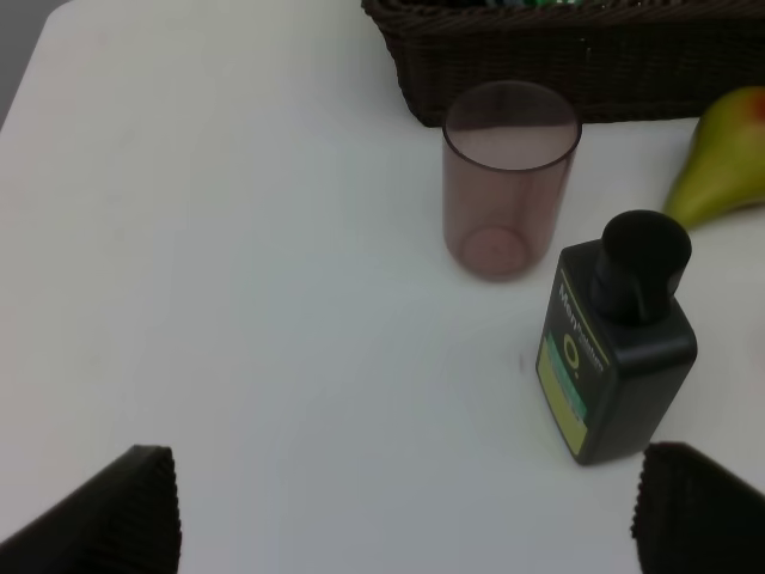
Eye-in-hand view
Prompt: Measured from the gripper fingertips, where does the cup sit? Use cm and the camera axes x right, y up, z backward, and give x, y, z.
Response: (5.1, 8.4, -21.1)

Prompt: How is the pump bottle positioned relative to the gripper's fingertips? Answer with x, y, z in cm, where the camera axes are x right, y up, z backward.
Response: (8.0, 0.6, -14.5)

